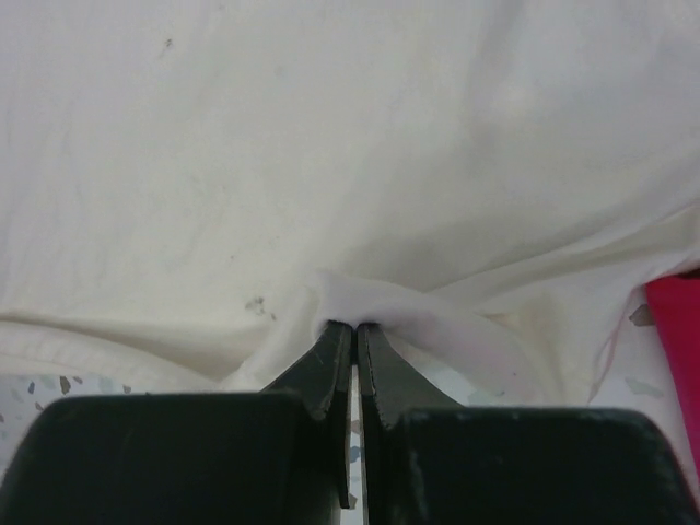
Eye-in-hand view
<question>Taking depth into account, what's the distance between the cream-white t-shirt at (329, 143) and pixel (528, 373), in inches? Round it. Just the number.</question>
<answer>6</answer>
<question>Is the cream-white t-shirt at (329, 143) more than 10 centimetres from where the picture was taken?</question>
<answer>Yes.</answer>
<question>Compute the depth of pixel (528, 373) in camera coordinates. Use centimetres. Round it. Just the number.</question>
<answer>21</answer>
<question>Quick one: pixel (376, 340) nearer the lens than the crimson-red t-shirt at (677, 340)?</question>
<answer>Yes.</answer>
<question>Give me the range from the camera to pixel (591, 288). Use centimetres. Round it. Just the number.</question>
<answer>21</answer>
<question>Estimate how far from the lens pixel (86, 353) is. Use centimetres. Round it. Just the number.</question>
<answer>34</answer>
